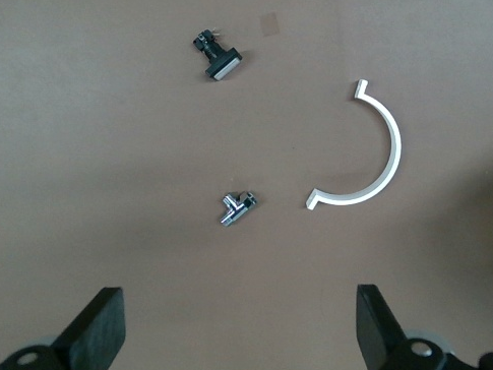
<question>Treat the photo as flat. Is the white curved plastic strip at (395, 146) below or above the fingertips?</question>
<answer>Above.</answer>
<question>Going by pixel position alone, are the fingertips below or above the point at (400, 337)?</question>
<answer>Above.</answer>
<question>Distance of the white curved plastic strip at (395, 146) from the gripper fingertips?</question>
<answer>17.0 inches.</answer>
